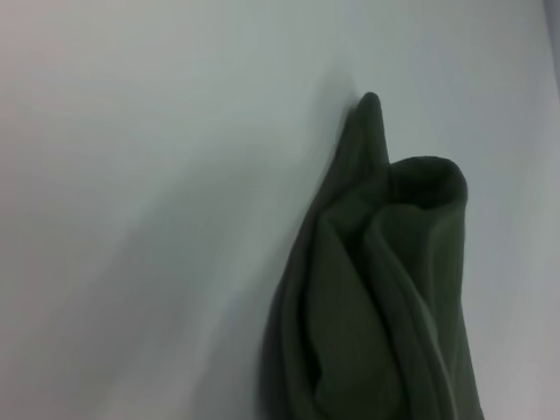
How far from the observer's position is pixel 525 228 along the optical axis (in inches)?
26.67

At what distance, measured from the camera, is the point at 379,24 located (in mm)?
367

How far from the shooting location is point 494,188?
572 millimetres

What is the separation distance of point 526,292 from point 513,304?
0.222 ft

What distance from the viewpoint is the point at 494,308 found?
1.750 feet

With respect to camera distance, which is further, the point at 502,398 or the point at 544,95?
the point at 544,95

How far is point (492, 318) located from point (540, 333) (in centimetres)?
21.0

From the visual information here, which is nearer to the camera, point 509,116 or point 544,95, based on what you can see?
point 509,116

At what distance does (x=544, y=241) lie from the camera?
77.3cm

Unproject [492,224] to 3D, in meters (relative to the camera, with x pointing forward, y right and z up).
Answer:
(0.552, 0.165, -0.011)

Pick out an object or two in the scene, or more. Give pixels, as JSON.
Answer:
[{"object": "shirt", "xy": [382, 303]}]

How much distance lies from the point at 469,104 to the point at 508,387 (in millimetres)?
221

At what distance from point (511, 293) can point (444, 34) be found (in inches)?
9.43

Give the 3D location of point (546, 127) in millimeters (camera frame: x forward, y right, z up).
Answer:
(872, 327, 102)

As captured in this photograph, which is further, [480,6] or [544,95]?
[544,95]

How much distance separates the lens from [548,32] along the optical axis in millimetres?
952

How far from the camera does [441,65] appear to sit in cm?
46.3

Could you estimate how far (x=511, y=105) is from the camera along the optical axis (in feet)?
2.219
